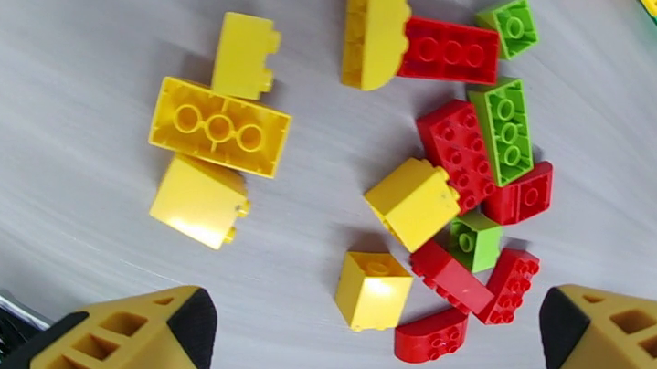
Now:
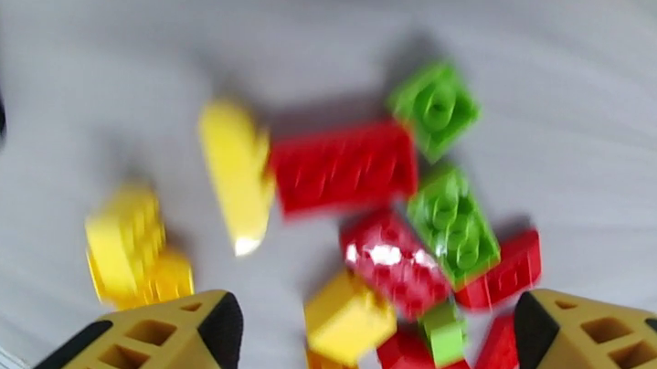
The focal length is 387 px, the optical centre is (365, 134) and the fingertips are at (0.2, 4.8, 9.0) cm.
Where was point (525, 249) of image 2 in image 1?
[546, 174]
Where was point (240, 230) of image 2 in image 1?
[373, 69]
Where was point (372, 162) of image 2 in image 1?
[470, 50]
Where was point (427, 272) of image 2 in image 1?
[483, 164]
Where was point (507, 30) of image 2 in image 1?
out of view
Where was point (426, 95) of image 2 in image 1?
[507, 14]
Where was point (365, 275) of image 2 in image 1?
[441, 153]
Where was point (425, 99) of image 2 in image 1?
[507, 17]
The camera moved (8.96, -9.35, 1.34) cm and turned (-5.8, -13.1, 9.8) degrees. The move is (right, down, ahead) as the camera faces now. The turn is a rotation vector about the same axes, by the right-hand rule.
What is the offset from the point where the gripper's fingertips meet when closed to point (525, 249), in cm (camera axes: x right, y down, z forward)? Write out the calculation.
In image 1: (546, 174)
Lens distortion: too large to triangulate
Depth by eye ≈ 20.7 cm
Right of the camera ≈ 9.5 cm
Down from the camera ≈ 6.9 cm
Offset = (right, down, depth) − fingertips = (9.5, 6.9, 20.7) − (0.2, 4.8, 9.0) = (9.3, 2.1, 11.7) cm
Between the fingers? no
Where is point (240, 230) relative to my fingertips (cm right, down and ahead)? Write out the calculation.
In image 1: (373, 69)
Lens distortion: small
Corrected for the turn = (373, 69) rotated by (5.8, 13.1, -9.8) degrees = (449, 17)
Parallax in y = 17 − 230 = -213 px
Pixels from centre = 17 − 134 = -117 px
Depth = (focal length × move down − pixels from centre × move ahead) / parallax = (387 × (-9.35) − (-117) × 1.34) / (-213) = (-3618.45 − (-156.78)) / (-213) = -3461.67 / (-213) = 16.3 cm
Right of the camera ≈ -5.6 cm
Down from the camera ≈ 4.3 cm
Offset = (right, down, depth) − fingertips = (-5.6, 4.3, 16.3) − (0.2, 4.8, 9.0) = (-5.8, -0.5, 7.3) cm
Between the fingers? no
